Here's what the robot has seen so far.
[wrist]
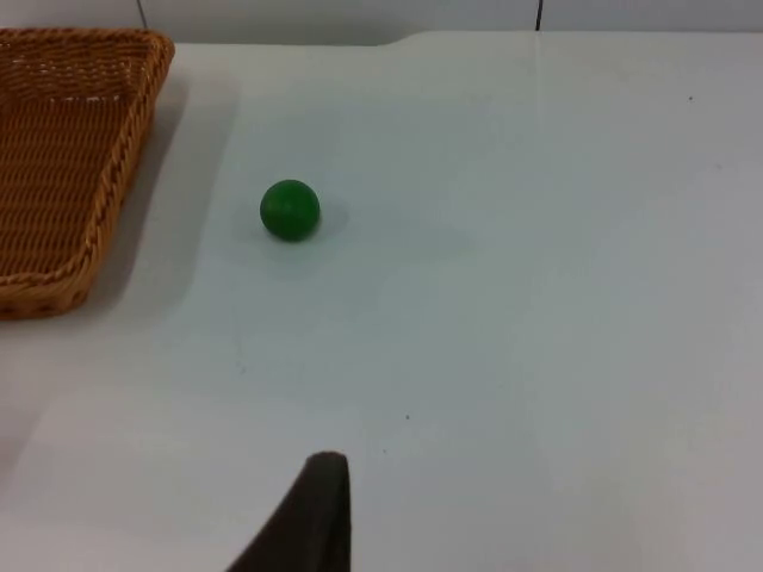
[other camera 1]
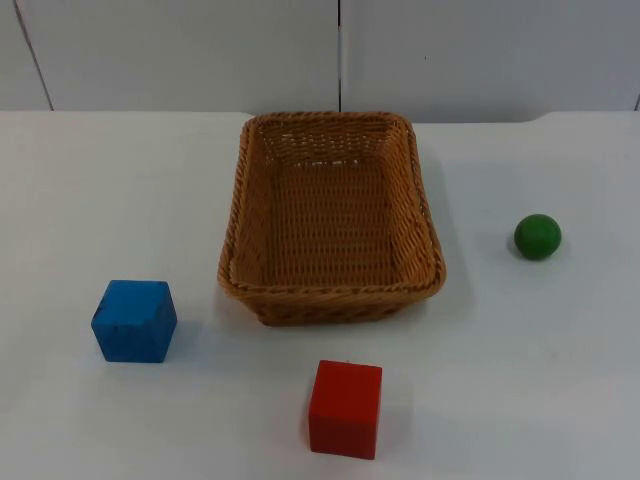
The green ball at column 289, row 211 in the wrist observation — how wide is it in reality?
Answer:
Approximately 0.05 meters.
